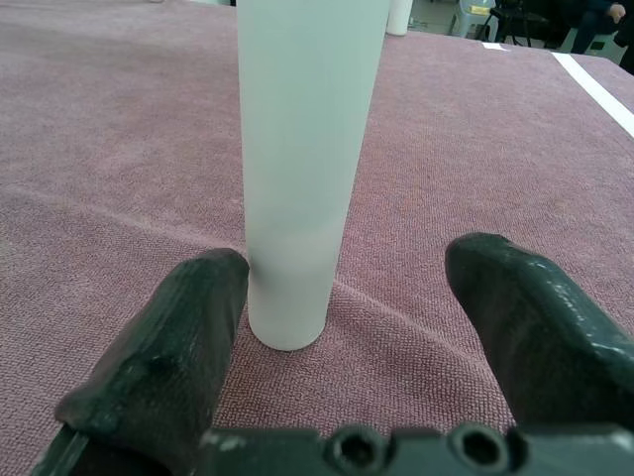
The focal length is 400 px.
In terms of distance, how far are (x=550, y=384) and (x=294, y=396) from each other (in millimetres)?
79

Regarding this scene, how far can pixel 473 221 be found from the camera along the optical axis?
217mm

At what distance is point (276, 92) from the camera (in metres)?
0.084

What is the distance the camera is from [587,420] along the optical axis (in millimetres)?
60

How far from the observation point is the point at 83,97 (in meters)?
0.314

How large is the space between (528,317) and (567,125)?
1.188 ft

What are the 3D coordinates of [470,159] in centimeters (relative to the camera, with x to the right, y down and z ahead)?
(10.6, -5.1, 28.2)

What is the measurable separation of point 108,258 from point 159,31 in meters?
0.461

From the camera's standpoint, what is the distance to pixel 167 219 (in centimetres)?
19.5

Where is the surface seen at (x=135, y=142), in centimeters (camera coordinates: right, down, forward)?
(-11.9, -5.8, 25.9)

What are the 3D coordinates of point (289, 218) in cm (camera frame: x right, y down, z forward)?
(-0.7, -0.3, 10.0)

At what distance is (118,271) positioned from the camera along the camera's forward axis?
0.534 ft

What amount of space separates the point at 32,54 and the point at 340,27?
448 millimetres

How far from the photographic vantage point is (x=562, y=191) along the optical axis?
0.834 feet

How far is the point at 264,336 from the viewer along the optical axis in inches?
5.33

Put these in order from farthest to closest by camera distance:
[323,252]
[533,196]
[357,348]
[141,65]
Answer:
[141,65]
[533,196]
[357,348]
[323,252]

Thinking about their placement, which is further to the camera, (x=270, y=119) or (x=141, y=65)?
(x=141, y=65)

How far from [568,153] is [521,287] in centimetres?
28.8

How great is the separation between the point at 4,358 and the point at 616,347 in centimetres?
16.1

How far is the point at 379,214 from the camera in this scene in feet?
0.700

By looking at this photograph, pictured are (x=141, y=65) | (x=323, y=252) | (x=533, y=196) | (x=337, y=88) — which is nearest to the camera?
(x=337, y=88)

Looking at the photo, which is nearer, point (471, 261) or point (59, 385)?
point (471, 261)
